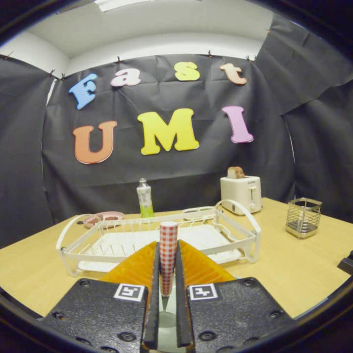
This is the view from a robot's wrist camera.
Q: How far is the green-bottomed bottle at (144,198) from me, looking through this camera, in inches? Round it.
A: 25 in
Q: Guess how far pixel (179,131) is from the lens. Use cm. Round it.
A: 91 cm
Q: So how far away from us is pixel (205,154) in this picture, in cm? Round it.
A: 92 cm
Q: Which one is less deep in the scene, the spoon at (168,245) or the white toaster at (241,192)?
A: the spoon
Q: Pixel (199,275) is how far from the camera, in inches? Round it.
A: 3 in
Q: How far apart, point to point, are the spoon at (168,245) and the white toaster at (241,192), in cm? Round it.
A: 55 cm
